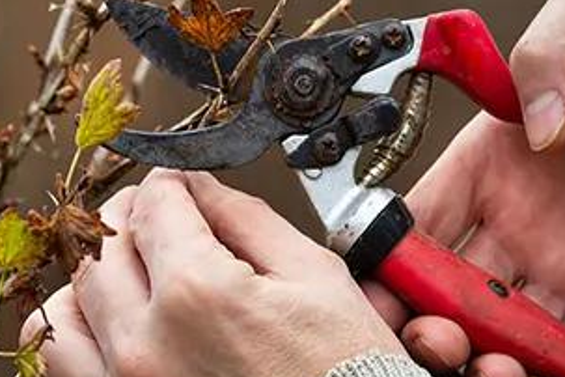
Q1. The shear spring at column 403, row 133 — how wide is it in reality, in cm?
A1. 1 cm, roughly.

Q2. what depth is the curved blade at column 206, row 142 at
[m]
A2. Close to 0.83 m.

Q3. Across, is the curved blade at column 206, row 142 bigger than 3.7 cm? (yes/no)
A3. No.

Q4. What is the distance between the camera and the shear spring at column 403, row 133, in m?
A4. Around 0.86 m.

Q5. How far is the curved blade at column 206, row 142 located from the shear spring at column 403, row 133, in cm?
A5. Estimated: 8 cm.

